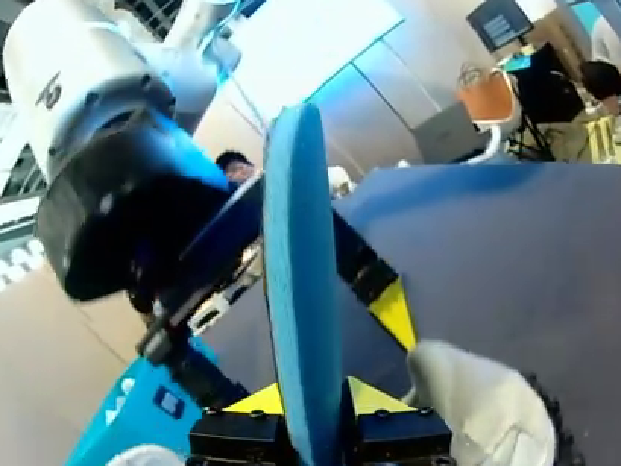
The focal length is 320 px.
Which one is closer to the lens, the insole @ <301, 234> or the spot at <465, 248>, in this image?
The insole @ <301, 234>

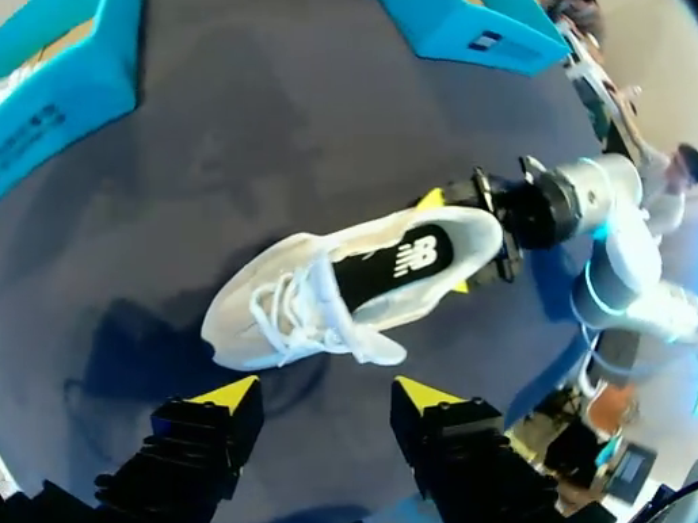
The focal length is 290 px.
Which one is closer to the lens, the spot at <514, 308> or the dark insole @ <392, 264>, in this image?
The dark insole @ <392, 264>

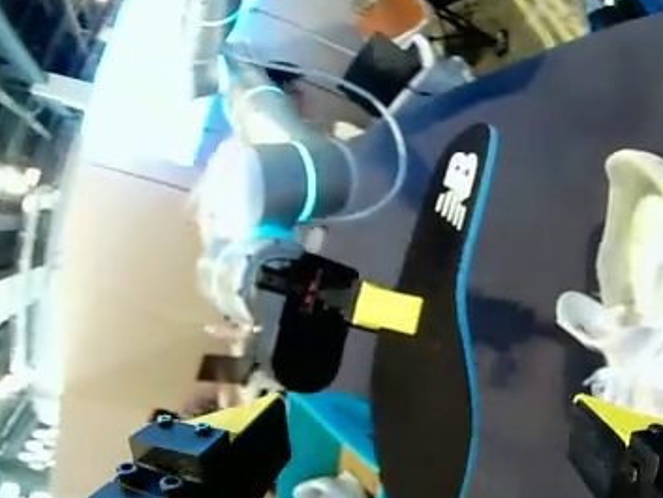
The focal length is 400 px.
Which one is closer to the lens, the insole @ <431, 337> or the spot at <605, 327>, in this image?
The insole @ <431, 337>

